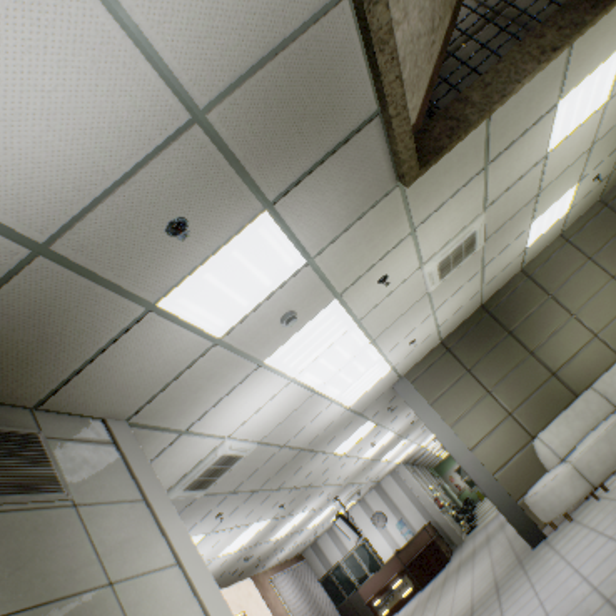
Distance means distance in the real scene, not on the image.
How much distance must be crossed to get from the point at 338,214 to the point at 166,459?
125 inches

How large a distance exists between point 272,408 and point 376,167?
357cm

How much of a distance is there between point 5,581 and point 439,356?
8.20 metres

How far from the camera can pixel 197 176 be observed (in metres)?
2.87

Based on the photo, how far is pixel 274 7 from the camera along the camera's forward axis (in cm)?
235

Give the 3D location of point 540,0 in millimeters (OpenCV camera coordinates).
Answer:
(2210, -2930, 4749)

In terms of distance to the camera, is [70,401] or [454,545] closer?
[70,401]

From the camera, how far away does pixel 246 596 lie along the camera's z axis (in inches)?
610

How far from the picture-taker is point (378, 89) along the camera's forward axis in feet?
10.6

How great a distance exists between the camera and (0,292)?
2654 millimetres

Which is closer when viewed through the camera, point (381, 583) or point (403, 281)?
point (403, 281)

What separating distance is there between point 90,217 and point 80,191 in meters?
0.19

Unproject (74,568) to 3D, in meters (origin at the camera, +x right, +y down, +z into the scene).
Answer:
(-1.20, 1.32, 2.94)

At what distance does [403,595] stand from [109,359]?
52.4 ft

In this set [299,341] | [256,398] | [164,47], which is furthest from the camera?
[256,398]

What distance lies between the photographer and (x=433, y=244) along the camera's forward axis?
594 centimetres

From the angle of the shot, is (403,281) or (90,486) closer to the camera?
(90,486)

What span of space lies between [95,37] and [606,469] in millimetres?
8496

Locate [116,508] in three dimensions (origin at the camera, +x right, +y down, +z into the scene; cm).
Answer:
(-122, 126, 361)

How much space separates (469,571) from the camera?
1207 cm

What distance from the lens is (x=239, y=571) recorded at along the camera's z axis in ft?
47.1

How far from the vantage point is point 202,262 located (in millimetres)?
3522

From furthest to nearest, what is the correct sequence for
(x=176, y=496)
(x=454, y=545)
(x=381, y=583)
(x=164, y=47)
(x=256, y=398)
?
(x=454, y=545) > (x=381, y=583) > (x=176, y=496) > (x=256, y=398) > (x=164, y=47)
